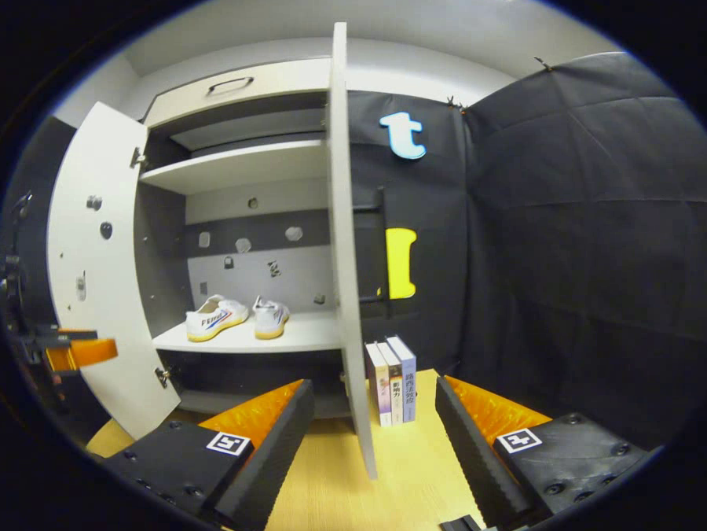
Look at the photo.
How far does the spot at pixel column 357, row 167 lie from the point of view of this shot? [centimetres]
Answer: 92
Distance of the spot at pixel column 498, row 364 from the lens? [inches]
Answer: 32
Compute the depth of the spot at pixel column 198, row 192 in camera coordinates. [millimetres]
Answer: 656
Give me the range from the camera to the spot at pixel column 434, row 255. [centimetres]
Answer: 99
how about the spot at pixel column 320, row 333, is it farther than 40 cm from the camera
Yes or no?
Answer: Yes
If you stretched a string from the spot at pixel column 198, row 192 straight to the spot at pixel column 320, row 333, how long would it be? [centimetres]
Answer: 62
